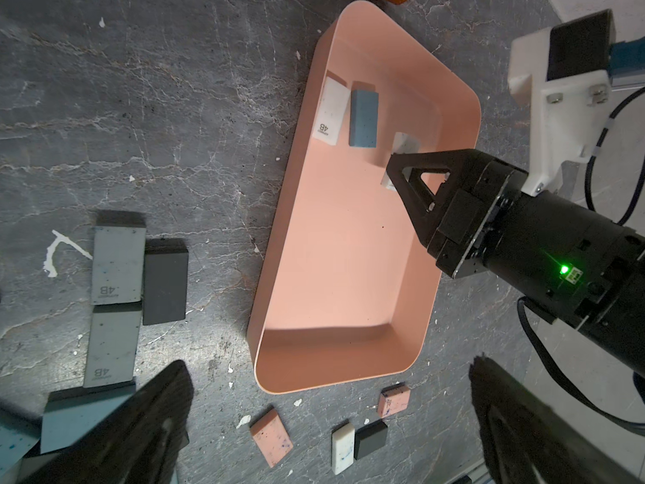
If the image is cropped to the columns between its left edge and the white eraser near (334, 101)'s center, is the dark grey eraser near (166, 264)'s center inside the crop?
yes
If the photo were read like a map with north at the top, which of the white eraser near (334, 101) or the dark grey eraser near (166, 264) would be further north?
the white eraser
If motion from the blue eraser near (363, 98)'s position to the dark grey eraser near (166, 264)'s position continued one more equal step, would it end up to the left or right of the dark grey eraser near (166, 264)?
left
